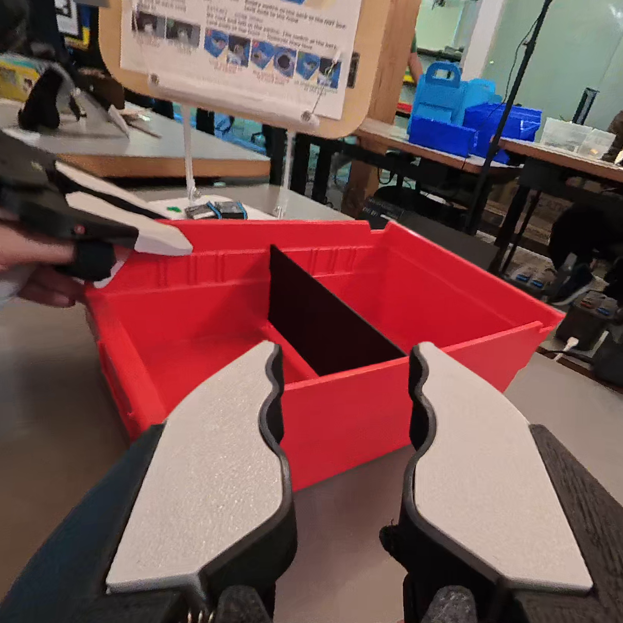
Depth to pixel (315, 507), please.

240 millimetres.

Identify whichever of pixel (155, 491) and pixel (525, 404) lies farther from the camera.

Pixel (525, 404).

Which is nearer in depth, pixel (53, 126) or pixel (514, 331)?

Pixel (514, 331).

Hey, which is nearer the camera, pixel (604, 577) or pixel (141, 167)?

Pixel (604, 577).

